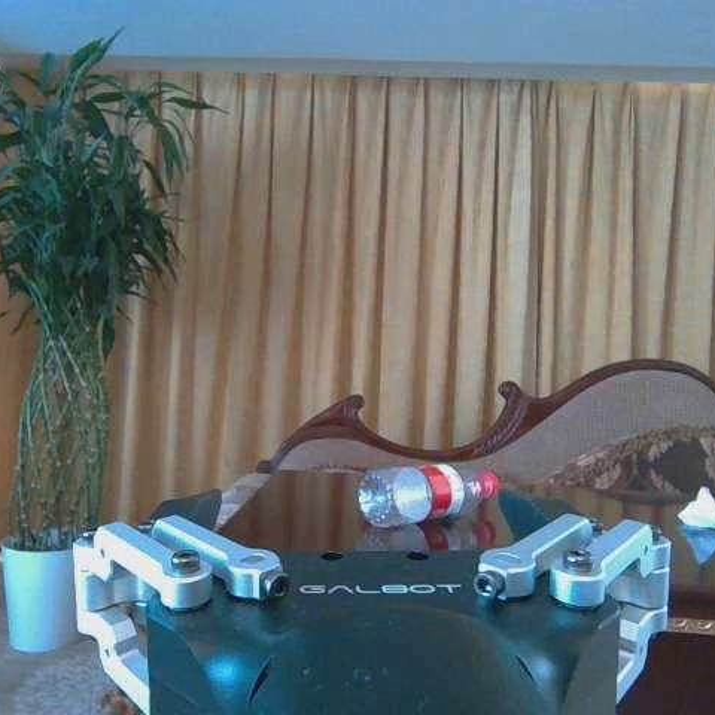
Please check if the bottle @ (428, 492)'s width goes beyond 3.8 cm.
Yes.

